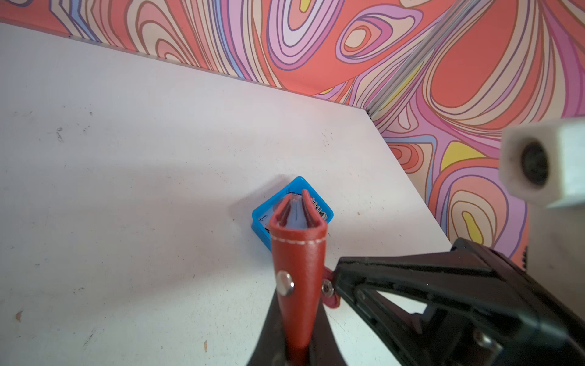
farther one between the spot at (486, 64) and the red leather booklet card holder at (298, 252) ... the spot at (486, 64)
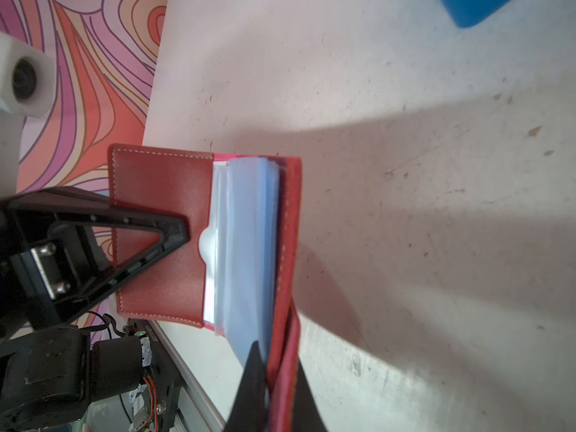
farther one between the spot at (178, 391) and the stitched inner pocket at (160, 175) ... the spot at (178, 391)
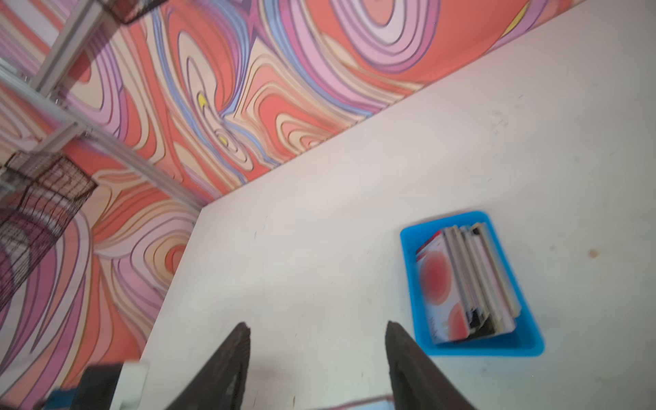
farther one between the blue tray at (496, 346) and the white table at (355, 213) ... the white table
